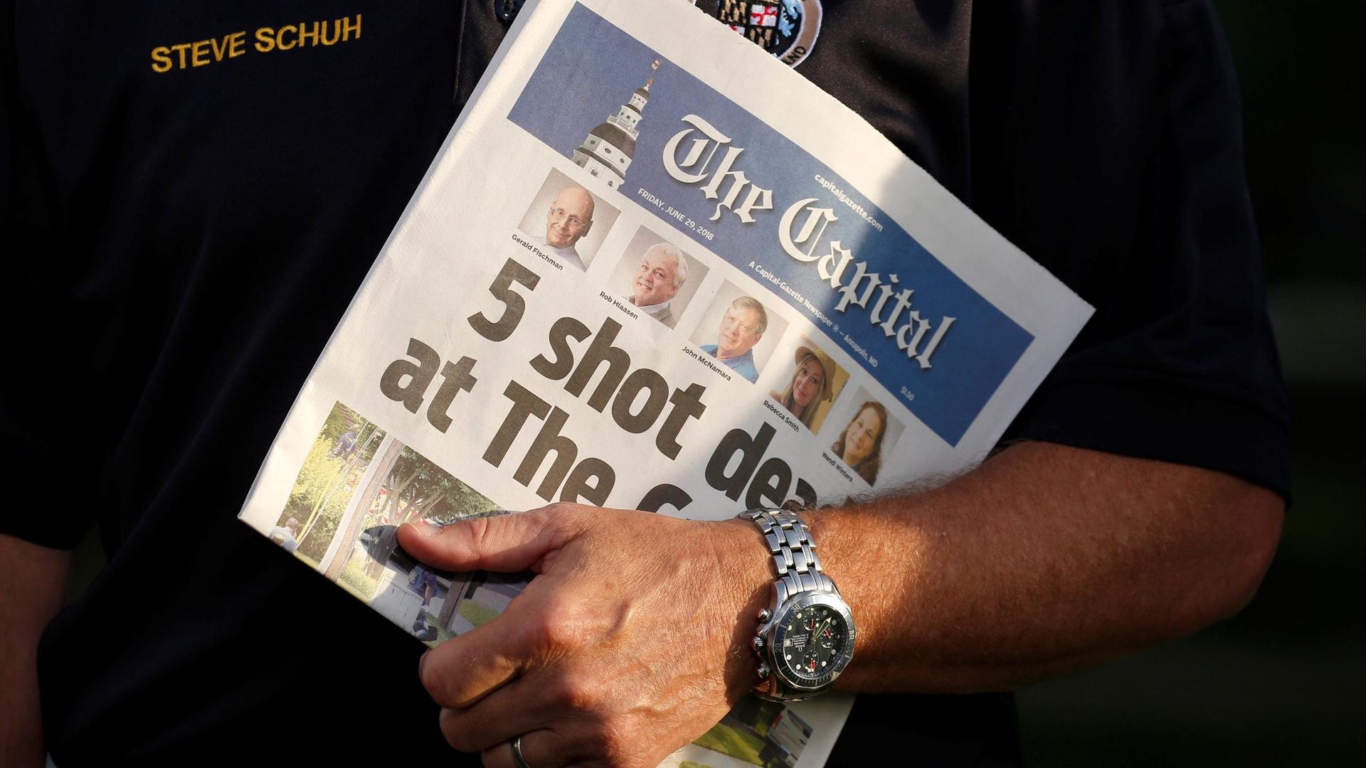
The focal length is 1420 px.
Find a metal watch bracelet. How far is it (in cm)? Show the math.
Location: (791, 552)
Edge pixels: (767, 510), (813, 591)
Size in pixels = √((813 - 767)² + (591 - 510)²) = 93 px
Real size ≈ 4.1 cm
Depth = focal length · real size / size in pixels = 1420 · 4.1 / 93 = 62.6 cm
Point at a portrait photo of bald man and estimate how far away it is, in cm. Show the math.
Location: (567, 222)
Edge pixels: (541, 185), (593, 256)
Size in pixels = √((593 - 541)² + (256 - 185)²) = 88 px
Real size ≈ 4.0 cm
Depth = focal length · real size / size in pixels = 1420 · 4.0 / 88 = 64.5 cm
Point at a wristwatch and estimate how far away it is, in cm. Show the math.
Location: (800, 615)
Edge pixels: (787, 510), (807, 697)
Size in pixels = √((807 - 787)² + (697 - 510)²) = 188 px
Real size ≈ 8.3 cm
Depth = focal length · real size / size in pixels = 1420 · 8.3 / 188 = 62.7 cm
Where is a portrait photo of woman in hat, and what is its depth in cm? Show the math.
Location: (810, 385)
Edge pixels: (803, 424), (819, 348)
Size in pixels = √((819 - 803)² + (424 - 348)²) = 78 px
Real size ≈ 3.6 cm
Depth = focal length · real size / size in pixels = 1420 · 3.6 / 78 = 65.5 cm
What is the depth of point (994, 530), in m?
0.665
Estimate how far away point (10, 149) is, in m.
0.729
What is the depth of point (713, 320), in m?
0.653
